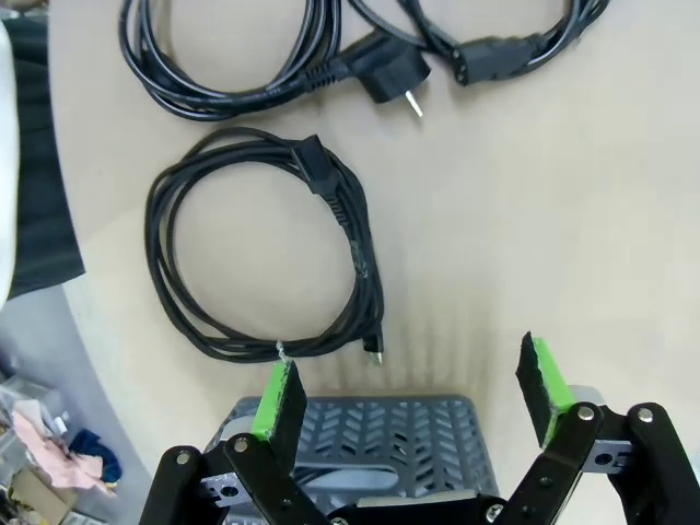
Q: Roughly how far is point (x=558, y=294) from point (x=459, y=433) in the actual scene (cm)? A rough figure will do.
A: 12
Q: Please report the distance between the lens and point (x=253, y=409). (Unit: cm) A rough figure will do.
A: 30
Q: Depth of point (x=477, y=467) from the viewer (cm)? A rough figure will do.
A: 21
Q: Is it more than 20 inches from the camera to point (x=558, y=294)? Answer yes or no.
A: No.
